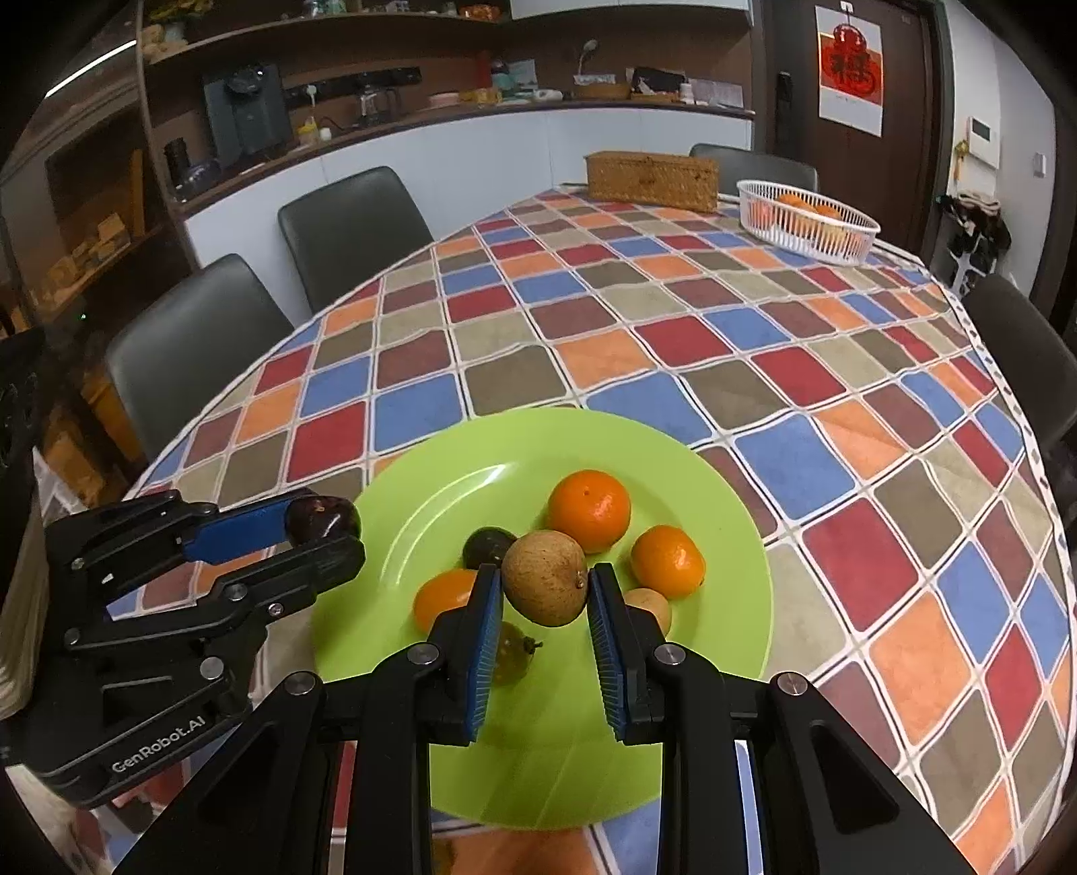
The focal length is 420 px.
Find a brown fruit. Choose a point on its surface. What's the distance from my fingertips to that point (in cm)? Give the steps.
Where the fingertips would meet: pixel (548, 578), depth ~ 12.9 cm
Brown fruit: pixel (544, 569), depth ~ 10.9 cm
Forward = object depth - fingertip depth = 10.9 - 12.9 = -2.0 cm
Right of the fingertips ~ -0.1 cm
Down from the fingertips ~ -0.8 cm
Total distance = sqrt(forward**2 + right**2 + down**2) = sqrt((-2.0)**2 + (-0.1)**2 + (-0.8)**2) = 2.2 cm
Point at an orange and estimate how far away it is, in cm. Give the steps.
Location: (589, 505)
Edges: (556, 486), (625, 532)
Size in the image = sqrt((625 - 556)**2 + (532 - 486)**2) = 83 px
Real size ~ 3.8 cm
Distance = focal length * real size / size in the image = 420 * 3.8 / 83 = 19.2 cm
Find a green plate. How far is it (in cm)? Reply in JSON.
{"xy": [544, 764], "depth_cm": 13.1}
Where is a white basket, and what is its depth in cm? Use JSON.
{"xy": [843, 241], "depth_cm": 45.2}
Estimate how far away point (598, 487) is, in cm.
18.8
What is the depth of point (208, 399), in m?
0.582
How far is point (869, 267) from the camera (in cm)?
47.2
